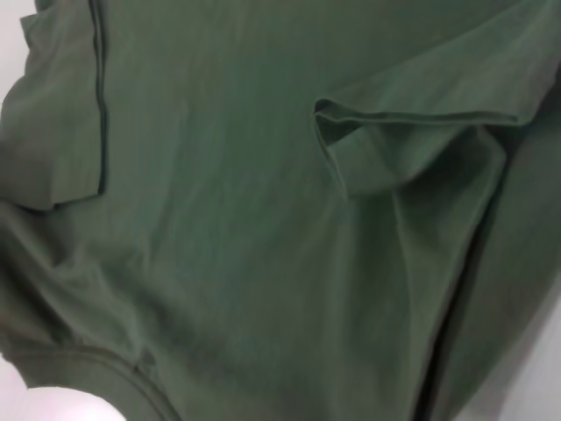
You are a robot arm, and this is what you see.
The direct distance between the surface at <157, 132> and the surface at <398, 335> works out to 209 mm.
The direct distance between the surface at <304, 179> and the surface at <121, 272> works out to 147 mm.
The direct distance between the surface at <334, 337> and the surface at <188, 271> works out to 102 mm.
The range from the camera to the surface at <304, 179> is 272 mm.
